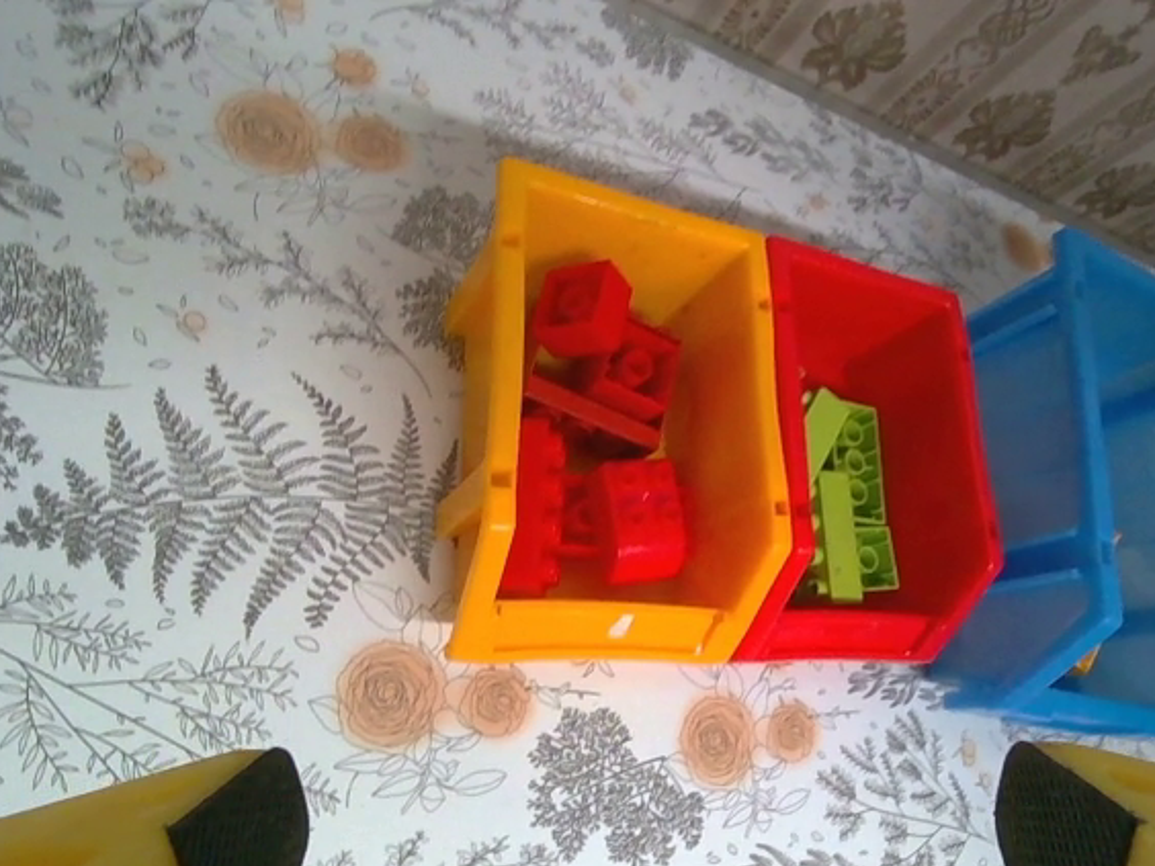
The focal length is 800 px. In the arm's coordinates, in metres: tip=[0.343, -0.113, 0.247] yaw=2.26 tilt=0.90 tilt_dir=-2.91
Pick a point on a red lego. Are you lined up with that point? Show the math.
Red lego: pixel (578, 318)
Spot straight below the gripper: (337, 773)
Error right in the image ≈ 0.063 m
Error up in the image ≈ 0.169 m
Image right, in the arm's axes = (cos(yaw), sin(yaw)) = (cos(2.26), sin(2.26)) = (-0.636, 0.772)
Image up, in the arm's axes = (-sin(yaw), cos(yaw)) = (-0.772, -0.636)
Move = error right · image right + error up · image up = 0.063 · (-0.636, 0.772) + 0.169 · (-0.772, -0.636) = (-0.171, -0.059) m
Goal = tip + move = (0.343, -0.113) + (-0.171, -0.059) = (0.172, -0.172) m
Distance to move = √((-0.171)² + (-0.059)²) = 0.181 m
Lined up (within 0.02 m)? 0.181 ≥ 0.02, so no
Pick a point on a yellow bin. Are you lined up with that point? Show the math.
Yellow bin: pixel (697, 271)
Spot straight below the gripper: (337, 773)
Error right in the image ≈ 0.119 m
Error up in the image ≈ 0.207 m
Image right, in the arm's axes = (cos(yaw), sin(yaw)) = (cos(2.26), sin(2.26)) = (-0.636, 0.772)
Image up, in the arm's axes = (-sin(yaw), cos(yaw)) = (-0.772, -0.636)
Move = error right · image right + error up · image up = 0.119 · (-0.636, 0.772) + 0.207 · (-0.772, -0.636) = (-0.235, -0.040) m
Goal = tip + move = (0.343, -0.113) + (-0.235, -0.040) = (0.108, -0.153) m
Distance to move = √((-0.235)² + (-0.040)²) = 0.238 m
Lined up (within 0.02 m)? 0.238 ≥ 0.02, so no
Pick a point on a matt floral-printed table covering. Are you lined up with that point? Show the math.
Matt floral-printed table covering: pixel (232, 193)
Spot straight below the gripper: (337, 773)
Error right in the image ≈ -0.066 m
Error up in the image ≈ 0.222 m
Image right, in the arm's axes = (cos(yaw), sin(yaw)) = (cos(2.26), sin(2.26)) = (-0.636, 0.772)
Image up, in the arm's axes = (-sin(yaw), cos(yaw)) = (-0.772, -0.636)
Move = error right · image right + error up · image up = -0.066 · (-0.636, 0.772) + 0.222 · (-0.772, -0.636) = (-0.129, -0.192) m
Goal = tip + move = (0.343, -0.113) + (-0.129, -0.192) = (0.214, -0.305) m
Distance to move = √((-0.129)² + (-0.192)²) = 0.231 m
Lined up (within 0.02 m)? 0.231 ≥ 0.02, so no
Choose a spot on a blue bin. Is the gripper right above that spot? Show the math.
Blue bin: pixel (1070, 359)
Spot straight below the gripper: (337, 773)
Error right in the image ≈ 0.296 m
Error up in the image ≈ 0.183 m
Image right, in the arm's axes = (cos(yaw), sin(yaw)) = (cos(2.26), sin(2.26)) = (-0.636, 0.772)
Image up, in the arm's axes = (-sin(yaw), cos(yaw)) = (-0.772, -0.636)
Move = error right · image right + error up · image up = 0.296 · (-0.636, 0.772) + 0.183 · (-0.772, -0.636) = (-0.330, 0.112) m
Goal = tip + move = (0.343, -0.113) + (-0.330, 0.112) = (0.013, -0.001) m
Distance to move = √((-0.330)² + 0.112²) = 0.348 m
Lined up (within 0.02 m)? 0.348 ≥ 0.02, so no
